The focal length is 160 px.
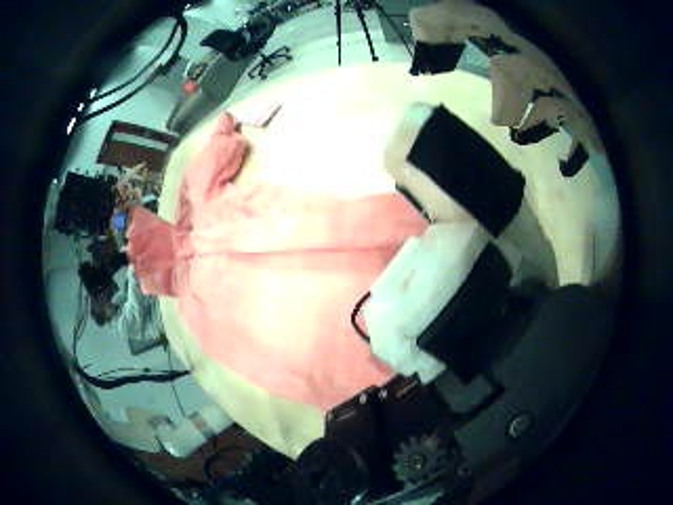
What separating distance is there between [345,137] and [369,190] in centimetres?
5.7

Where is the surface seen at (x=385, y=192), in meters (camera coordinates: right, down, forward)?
(0.041, -0.042, 0.111)

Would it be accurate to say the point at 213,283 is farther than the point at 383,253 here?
Yes

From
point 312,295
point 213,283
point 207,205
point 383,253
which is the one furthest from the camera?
point 207,205

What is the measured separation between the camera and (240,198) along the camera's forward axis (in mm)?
157

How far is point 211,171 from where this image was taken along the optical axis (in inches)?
6.26

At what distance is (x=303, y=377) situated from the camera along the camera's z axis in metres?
0.137

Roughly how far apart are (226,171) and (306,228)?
145 mm

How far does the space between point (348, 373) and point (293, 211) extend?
16.0 cm

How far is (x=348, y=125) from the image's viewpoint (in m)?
0.122

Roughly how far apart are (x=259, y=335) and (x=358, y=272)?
4.71 inches

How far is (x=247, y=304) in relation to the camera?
0.148 metres

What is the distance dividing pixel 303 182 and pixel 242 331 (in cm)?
16.6

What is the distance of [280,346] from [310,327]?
4.1 cm

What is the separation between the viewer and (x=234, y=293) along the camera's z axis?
6.10 inches

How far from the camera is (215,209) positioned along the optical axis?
0.181 meters

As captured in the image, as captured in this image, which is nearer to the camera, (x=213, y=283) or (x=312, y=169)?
(x=312, y=169)

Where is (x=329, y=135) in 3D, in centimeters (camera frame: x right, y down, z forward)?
(-0.2, -10.6, 13.0)

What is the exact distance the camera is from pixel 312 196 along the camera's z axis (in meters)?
0.134

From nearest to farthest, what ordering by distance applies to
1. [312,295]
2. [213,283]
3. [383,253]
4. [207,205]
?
1. [383,253]
2. [312,295]
3. [213,283]
4. [207,205]

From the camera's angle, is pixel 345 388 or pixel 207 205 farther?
pixel 207 205

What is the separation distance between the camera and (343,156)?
12.5 centimetres

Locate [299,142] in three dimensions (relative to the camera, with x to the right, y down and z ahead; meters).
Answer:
(-0.032, -0.109, 0.141)
